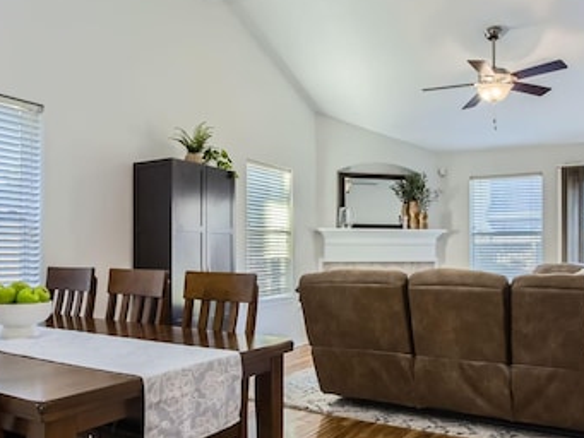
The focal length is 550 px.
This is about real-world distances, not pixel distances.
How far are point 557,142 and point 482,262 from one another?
177cm

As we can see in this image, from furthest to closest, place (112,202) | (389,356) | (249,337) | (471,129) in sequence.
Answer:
(471,129), (112,202), (389,356), (249,337)

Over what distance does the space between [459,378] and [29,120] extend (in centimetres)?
324

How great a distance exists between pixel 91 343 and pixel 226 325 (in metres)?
0.62

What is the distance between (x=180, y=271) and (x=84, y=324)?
1.59 meters

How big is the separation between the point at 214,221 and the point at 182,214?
16.2 inches

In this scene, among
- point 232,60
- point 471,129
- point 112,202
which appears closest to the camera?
point 112,202

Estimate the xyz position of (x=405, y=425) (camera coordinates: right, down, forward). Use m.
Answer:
(0.72, 1.31, 3.40)

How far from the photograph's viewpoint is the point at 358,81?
598 cm

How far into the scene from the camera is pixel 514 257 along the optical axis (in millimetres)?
7093

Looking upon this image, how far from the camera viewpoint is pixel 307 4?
5.10 m

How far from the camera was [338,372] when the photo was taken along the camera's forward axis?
3808 mm

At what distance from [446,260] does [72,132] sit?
17.2 feet

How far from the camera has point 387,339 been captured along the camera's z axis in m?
3.57

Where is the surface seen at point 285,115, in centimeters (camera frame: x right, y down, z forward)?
(-7, -113, 618)

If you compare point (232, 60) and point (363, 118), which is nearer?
point (232, 60)

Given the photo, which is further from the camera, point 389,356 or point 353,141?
point 353,141

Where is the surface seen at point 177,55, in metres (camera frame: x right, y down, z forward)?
(-0.98, -1.40, 4.87)

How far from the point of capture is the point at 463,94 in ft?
19.4

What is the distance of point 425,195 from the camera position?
7201 mm

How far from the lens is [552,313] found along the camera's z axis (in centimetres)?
298

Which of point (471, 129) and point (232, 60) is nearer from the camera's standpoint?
point (232, 60)

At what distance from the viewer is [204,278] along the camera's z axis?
2.58m
